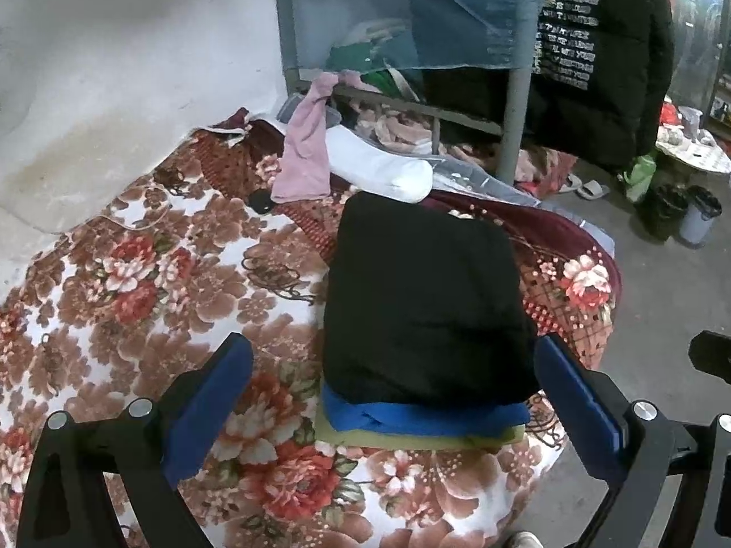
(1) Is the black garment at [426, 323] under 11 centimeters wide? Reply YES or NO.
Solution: NO
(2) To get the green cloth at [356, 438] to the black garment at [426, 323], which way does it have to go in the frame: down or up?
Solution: up
